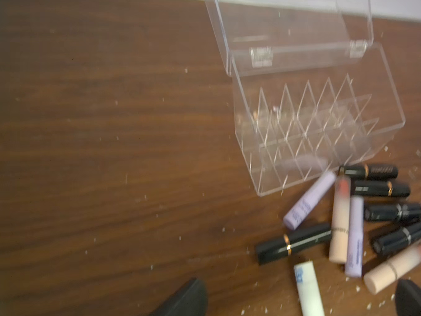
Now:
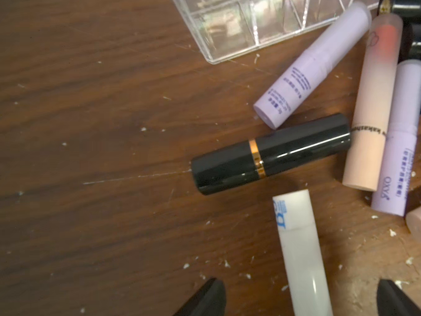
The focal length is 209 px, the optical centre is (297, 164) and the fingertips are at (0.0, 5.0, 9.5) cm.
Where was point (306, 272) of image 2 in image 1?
[313, 308]
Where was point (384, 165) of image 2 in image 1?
[349, 248]
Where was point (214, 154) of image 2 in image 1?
[266, 243]
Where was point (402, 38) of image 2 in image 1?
[351, 186]
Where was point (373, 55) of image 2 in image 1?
[338, 194]
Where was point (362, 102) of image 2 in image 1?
[335, 216]
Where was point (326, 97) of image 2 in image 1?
[317, 213]
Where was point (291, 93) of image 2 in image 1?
[301, 212]
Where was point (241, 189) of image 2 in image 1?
[276, 262]
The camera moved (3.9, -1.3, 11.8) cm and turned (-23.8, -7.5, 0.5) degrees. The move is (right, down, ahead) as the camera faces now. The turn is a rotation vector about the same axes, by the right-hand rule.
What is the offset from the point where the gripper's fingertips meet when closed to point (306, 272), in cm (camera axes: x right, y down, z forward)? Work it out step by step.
Match in image 1: (313, 308)
Lens distortion: small, but non-square pixels can throw off triangulation
Estimated depth ≈ 10.2 cm
Right of the camera ≈ 0.4 cm
Down from the camera ≈ 4.9 cm
Offset = (right, down, depth) - fingertips = (0.4, 4.9, 10.2) - (0.0, 5.0, 9.5) = (0.4, -0.1, 0.7) cm
Would closing now pinch that exact spot? maybe
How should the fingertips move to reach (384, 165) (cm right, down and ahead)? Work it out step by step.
Match in image 1: (349, 248)
Lens distortion: small, but non-square pixels can throw off triangulation
Estimated depth ≈ 11.5 cm
Right of the camera = (x - centre x) · depth / focal length = (384 - 297) · 11.5 / 209 = 4.8 cm
Down from the camera = (y - centre y) · depth / focal length = (165 - 164) · 11.5 / 209 = 0.1 cm
Offset = (right, down, depth) - fingertips = (4.8, 0.1, 11.5) - (0.0, 5.0, 9.5) = (4.8, -4.9, 2.0) cm
Would closing now pinch that exact spot? no
